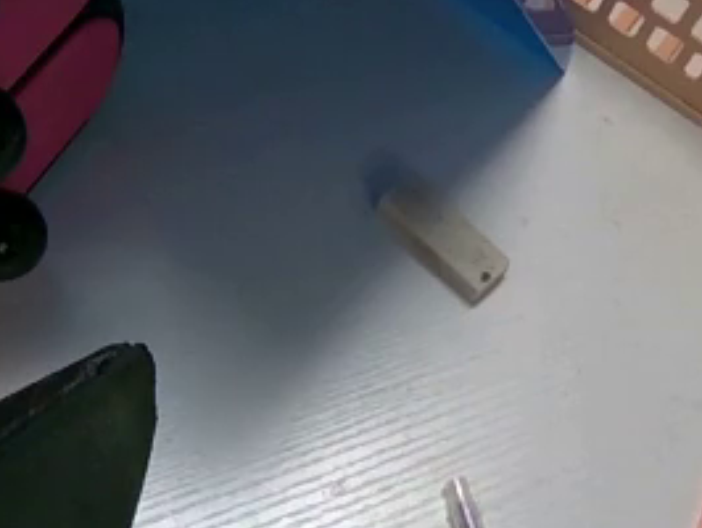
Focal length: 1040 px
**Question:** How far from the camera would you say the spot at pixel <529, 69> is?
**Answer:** 45.8 centimeters

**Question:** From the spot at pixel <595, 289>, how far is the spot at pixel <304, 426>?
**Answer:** 13.1 centimeters

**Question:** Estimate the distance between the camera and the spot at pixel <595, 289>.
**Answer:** 41.1 centimeters

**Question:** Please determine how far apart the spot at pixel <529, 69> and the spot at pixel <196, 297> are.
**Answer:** 18.3 centimeters

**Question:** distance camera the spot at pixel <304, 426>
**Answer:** 36.8 centimeters

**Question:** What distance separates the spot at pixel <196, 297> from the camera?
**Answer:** 38.5 centimeters

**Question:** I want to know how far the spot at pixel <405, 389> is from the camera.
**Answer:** 38.0 centimeters

